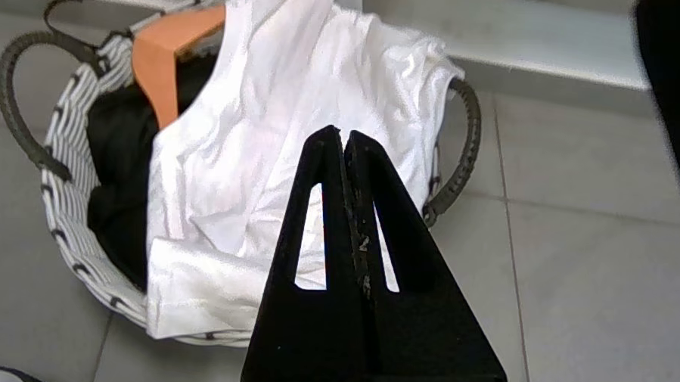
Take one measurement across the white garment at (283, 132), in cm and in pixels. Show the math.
Physical size ≈ 31.1 cm
Endpoints: (147, 231), (420, 34)
Apparent size = sqrt((420 - 147)^2 + (231 - 34)^2) = 337 px
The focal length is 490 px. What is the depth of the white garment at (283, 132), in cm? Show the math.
Depth = focal length * physical size / apparent size = 490 * 31.1 / 337 = 45.2 cm
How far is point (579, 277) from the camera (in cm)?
76.3
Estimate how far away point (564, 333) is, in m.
0.717
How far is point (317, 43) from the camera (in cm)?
49.9
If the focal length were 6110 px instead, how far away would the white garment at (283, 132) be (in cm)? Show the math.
Depth = focal length * physical size / apparent size = 6110 * 31.1 / 337 = 563.9 cm
